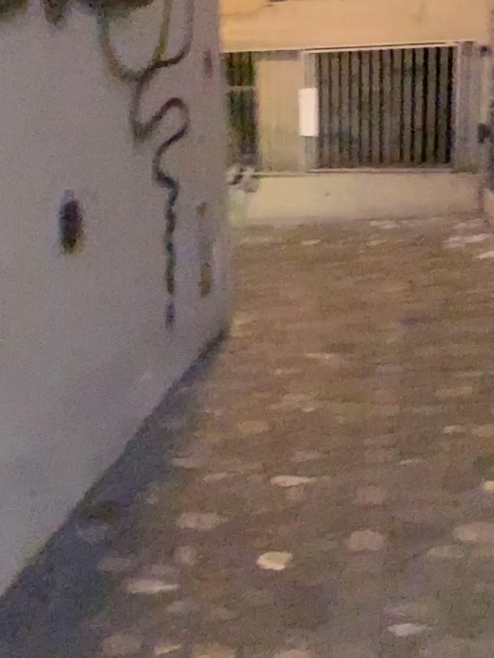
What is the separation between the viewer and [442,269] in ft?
16.1

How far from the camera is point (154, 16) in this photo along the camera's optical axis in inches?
136

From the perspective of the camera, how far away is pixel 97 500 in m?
2.94

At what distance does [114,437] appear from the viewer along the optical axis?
318cm

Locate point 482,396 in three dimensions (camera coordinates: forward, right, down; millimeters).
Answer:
(3516, 668, 194)

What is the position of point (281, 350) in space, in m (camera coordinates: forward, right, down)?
(4.00, 0.11, 0.07)

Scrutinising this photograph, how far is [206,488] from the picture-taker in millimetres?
3010

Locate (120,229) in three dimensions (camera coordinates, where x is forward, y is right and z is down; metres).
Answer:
(3.20, -0.33, -0.26)

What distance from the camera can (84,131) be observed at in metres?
2.92

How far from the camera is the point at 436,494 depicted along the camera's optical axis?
294 centimetres

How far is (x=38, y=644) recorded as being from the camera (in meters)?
2.35

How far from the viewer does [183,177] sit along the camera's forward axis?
369 centimetres
